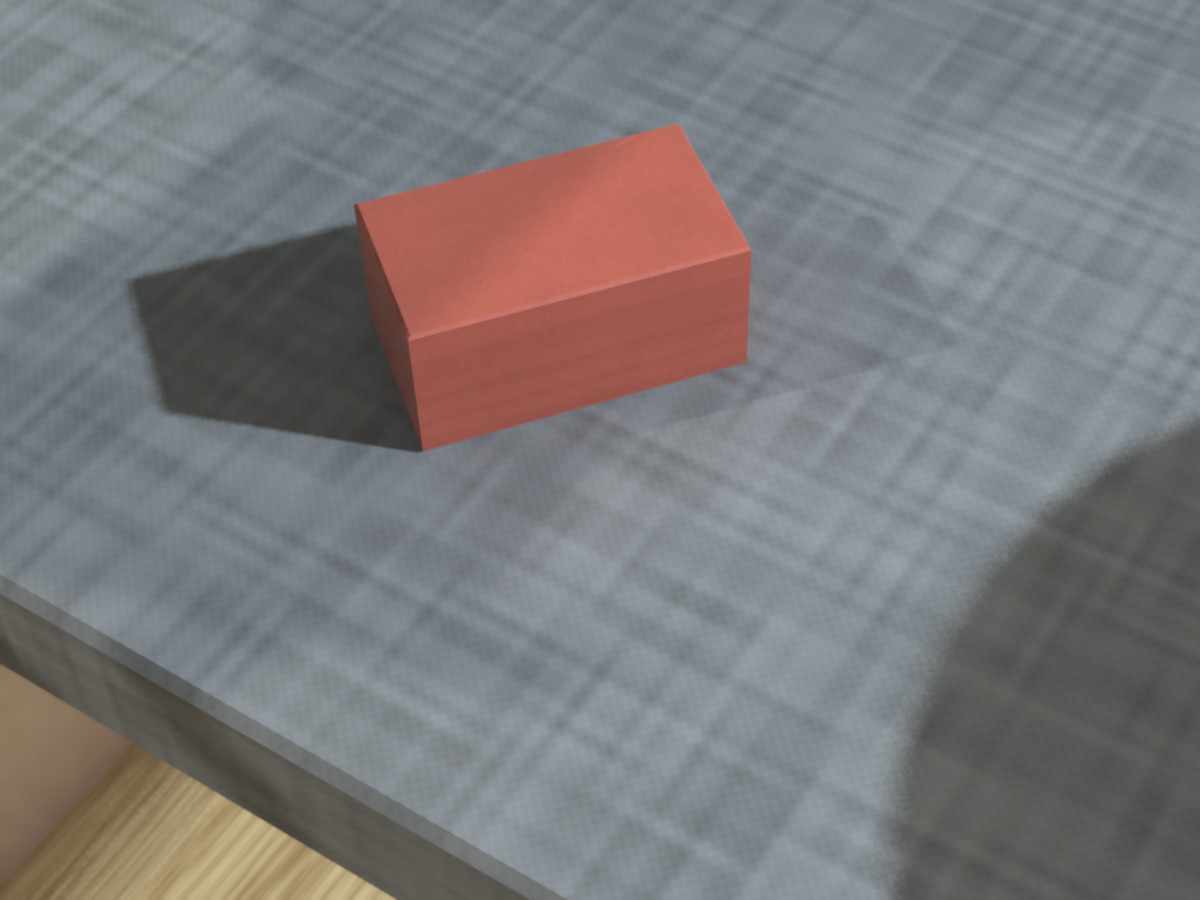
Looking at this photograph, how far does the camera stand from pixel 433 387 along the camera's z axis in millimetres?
333

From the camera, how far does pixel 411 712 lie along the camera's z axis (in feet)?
1.02

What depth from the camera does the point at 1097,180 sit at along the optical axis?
1.258 feet

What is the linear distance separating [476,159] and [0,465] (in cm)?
10.6

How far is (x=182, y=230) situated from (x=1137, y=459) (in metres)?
0.17

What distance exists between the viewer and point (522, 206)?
1.123ft

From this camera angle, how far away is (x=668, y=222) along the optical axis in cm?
33.9

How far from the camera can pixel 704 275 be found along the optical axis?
0.34 m

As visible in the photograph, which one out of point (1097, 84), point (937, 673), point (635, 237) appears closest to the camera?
point (937, 673)

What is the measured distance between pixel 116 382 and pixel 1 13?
0.361 feet

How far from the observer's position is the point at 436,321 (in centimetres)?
32.6

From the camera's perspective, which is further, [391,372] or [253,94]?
[253,94]

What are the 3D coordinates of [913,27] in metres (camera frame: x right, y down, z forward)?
(0.062, -0.084, 0.414)

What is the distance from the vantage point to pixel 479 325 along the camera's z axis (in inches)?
12.86

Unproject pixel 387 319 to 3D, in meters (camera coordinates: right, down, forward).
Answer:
(-0.035, -0.021, 0.342)

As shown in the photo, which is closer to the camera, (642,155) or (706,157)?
(642,155)

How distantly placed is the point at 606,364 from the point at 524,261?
0.02 m
